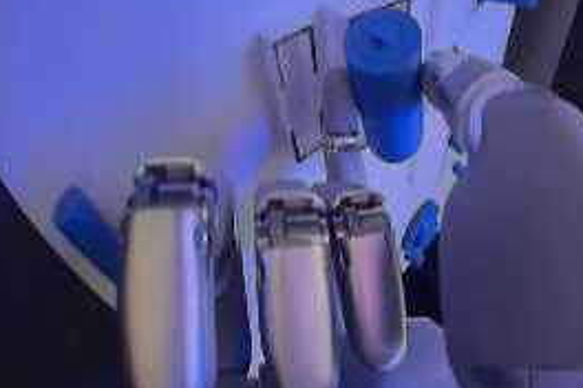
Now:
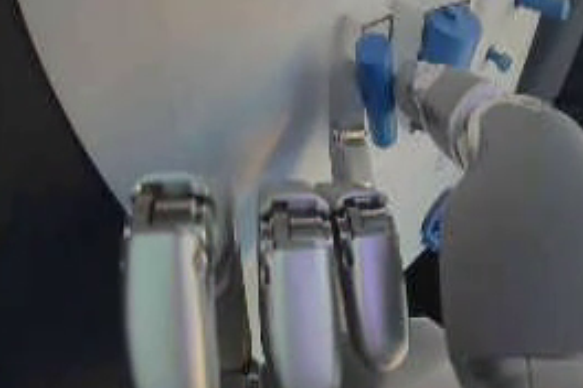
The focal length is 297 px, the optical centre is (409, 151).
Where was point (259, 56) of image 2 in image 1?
[166, 80]
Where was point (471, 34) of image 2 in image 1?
[410, 40]
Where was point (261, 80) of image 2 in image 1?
[172, 106]
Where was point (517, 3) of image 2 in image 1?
out of view
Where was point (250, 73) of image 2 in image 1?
[159, 100]
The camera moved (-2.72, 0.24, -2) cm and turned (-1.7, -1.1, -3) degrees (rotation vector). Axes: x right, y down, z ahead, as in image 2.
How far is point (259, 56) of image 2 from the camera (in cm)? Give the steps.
In image 1: (166, 80)
Lens distortion: too large to triangulate
Depth ~ 10.9 cm
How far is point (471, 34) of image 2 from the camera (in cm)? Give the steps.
In image 1: (410, 40)
Lens distortion: too large to triangulate
Depth ~ 14.8 cm
